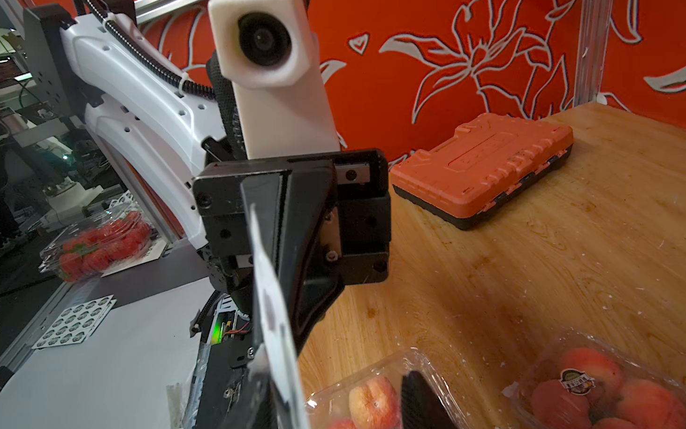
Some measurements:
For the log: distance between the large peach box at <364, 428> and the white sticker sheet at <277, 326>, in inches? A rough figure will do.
About 9 in.
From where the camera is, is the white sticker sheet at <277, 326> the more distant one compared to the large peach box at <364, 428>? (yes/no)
No.
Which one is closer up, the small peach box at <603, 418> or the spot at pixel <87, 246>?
The small peach box at <603, 418>.
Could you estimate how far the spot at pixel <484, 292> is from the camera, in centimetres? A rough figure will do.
About 41 cm.
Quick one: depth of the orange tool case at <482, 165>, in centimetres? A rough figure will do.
About 53 cm.
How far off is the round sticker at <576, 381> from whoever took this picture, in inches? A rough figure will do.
About 11 in.
